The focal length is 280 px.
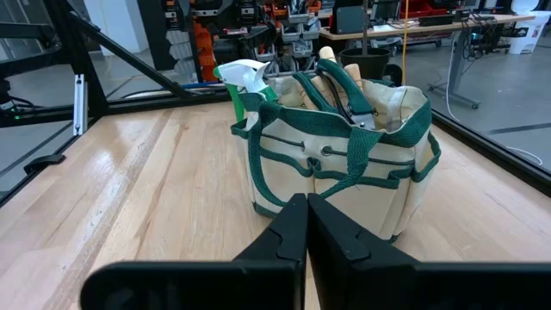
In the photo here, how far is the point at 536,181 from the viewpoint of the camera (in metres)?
0.35

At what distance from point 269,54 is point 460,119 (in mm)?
1799

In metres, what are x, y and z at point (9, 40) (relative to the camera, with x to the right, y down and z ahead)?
(-0.739, -0.320, 0.763)

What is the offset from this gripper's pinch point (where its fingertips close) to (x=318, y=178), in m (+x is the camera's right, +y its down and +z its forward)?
(0.027, 0.001, 0.140)

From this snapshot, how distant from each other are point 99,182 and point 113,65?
5.65 meters

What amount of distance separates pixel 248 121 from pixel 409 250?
0.22 m

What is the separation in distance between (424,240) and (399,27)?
2442mm

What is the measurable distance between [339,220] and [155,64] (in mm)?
4950

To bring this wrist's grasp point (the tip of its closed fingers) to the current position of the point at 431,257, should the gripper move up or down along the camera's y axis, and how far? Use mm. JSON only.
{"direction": "down", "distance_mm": 80}

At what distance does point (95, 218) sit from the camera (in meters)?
0.36

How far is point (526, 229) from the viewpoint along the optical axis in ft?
0.95

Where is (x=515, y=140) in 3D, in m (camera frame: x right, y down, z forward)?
(1.810, -0.120, 2.082)

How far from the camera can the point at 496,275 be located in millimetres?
34

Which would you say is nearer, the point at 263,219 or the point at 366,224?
the point at 366,224

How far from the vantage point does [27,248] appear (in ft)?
1.06

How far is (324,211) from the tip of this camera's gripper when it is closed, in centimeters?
2.3

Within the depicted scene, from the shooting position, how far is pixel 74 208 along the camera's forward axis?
1.255 ft

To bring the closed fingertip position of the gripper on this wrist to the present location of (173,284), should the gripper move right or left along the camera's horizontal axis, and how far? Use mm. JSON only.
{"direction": "left", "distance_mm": 24}

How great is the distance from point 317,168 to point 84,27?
654 mm

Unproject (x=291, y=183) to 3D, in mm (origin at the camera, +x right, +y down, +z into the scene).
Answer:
(14, 26, 267)

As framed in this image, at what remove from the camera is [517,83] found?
10.395 ft

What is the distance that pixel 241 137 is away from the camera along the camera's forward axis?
309 millimetres

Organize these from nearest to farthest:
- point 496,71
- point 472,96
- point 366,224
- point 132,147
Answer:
point 366,224 → point 132,147 → point 472,96 → point 496,71

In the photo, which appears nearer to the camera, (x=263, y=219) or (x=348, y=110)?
(x=348, y=110)

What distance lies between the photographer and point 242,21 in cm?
54.8

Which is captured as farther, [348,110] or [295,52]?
[295,52]

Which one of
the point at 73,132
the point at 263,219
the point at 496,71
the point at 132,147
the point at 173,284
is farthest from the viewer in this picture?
the point at 496,71
